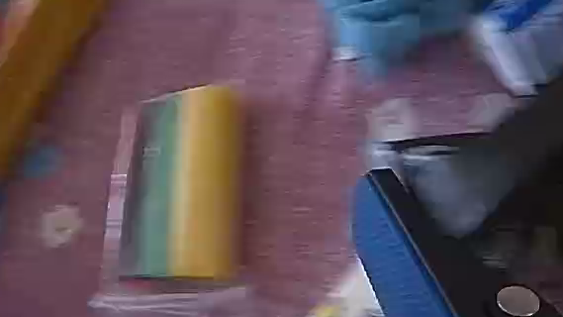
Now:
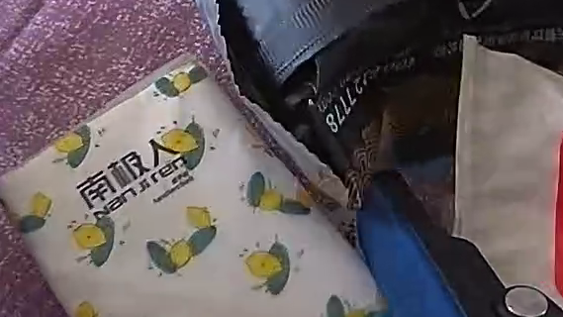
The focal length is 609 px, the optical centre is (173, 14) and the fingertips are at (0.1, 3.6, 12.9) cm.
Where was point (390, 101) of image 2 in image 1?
[547, 217]
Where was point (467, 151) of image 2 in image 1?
out of view
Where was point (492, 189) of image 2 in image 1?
out of view
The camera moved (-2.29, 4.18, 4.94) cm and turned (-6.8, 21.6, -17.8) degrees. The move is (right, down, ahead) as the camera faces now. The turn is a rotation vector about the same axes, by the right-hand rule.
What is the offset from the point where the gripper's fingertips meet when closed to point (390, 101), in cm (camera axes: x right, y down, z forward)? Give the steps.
In image 1: (547, 217)
Lens distortion: too large to triangulate
Depth by eye: about 12.8 cm
Right of the camera: about 4.8 cm
Down from the camera: about 1.9 cm
Offset = (right, down, depth) - fingertips = (4.8, 1.9, 12.8) - (0.1, 3.6, 12.9) = (4.7, -1.7, -0.1) cm
Between the fingers? maybe
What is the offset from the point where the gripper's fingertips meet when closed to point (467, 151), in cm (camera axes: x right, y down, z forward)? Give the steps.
In image 1: out of view, so can't triangulate
Depth by eye: about 11.2 cm
Right of the camera: about 6.0 cm
Down from the camera: about 2.8 cm
Offset = (right, down, depth) - fingertips = (6.0, 2.8, 11.2) - (0.1, 3.6, 12.9) = (5.9, -0.8, -1.7) cm
Between the fingers? no
